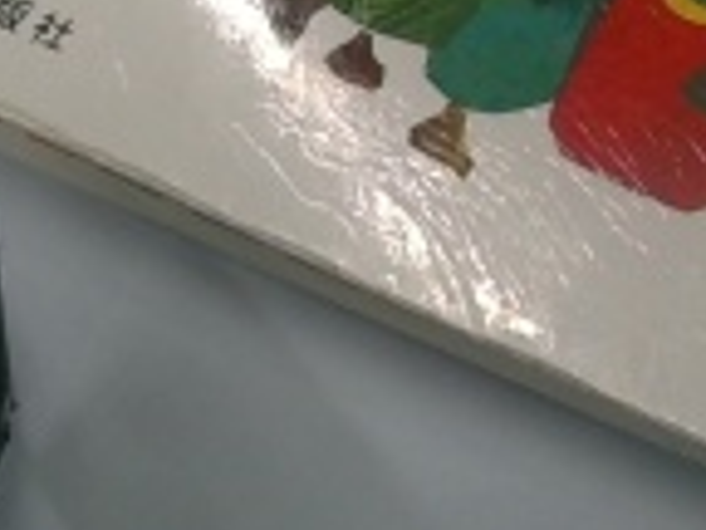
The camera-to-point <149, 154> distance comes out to nine centimetres.
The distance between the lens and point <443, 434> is ten centimetres.
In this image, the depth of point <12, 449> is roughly eleven centimetres.
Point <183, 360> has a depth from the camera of eleven centimetres.
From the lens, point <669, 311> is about eight centimetres away.
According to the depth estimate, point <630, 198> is nine centimetres from the camera.
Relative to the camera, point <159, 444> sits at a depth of ten centimetres.
